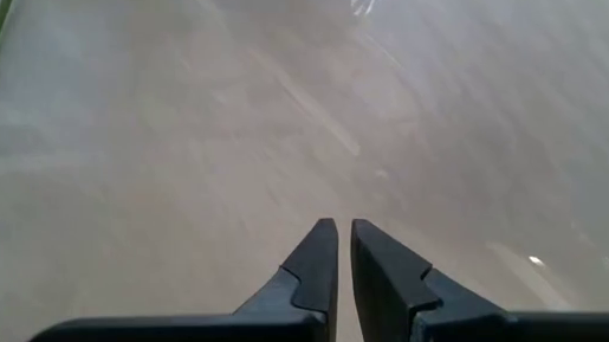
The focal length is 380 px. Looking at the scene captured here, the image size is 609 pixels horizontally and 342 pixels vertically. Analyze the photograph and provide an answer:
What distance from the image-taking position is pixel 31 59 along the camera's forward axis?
23.6cm

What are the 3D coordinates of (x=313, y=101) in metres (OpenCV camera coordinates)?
(0.004, -0.031, 0.168)

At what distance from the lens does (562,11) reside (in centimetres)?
13.0

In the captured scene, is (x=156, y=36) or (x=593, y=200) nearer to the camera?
(x=593, y=200)

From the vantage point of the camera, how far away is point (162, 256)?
0.213 metres

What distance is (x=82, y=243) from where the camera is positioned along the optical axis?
0.237m

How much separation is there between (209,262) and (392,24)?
144mm

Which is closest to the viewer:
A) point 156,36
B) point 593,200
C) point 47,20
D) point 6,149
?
point 593,200

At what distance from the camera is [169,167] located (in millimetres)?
204

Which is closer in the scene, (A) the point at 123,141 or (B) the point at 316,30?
(B) the point at 316,30

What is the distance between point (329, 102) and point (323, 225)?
8.1 centimetres

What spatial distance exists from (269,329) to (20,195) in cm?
28.7

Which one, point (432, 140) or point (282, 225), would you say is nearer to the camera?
point (432, 140)

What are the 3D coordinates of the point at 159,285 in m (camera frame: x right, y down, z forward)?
(-0.081, 0.064, 0.216)

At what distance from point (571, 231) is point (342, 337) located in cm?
10.5

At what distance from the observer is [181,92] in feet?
0.641

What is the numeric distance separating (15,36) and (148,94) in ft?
0.366

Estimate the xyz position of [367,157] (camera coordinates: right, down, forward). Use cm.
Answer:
(2.7, -0.6, 16.2)

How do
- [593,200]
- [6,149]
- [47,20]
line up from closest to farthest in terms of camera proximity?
[593,200] → [47,20] → [6,149]

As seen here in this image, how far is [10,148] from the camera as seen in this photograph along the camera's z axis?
0.832ft

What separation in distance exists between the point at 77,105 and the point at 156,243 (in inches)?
3.69

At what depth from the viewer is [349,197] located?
0.167m

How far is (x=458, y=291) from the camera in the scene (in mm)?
65
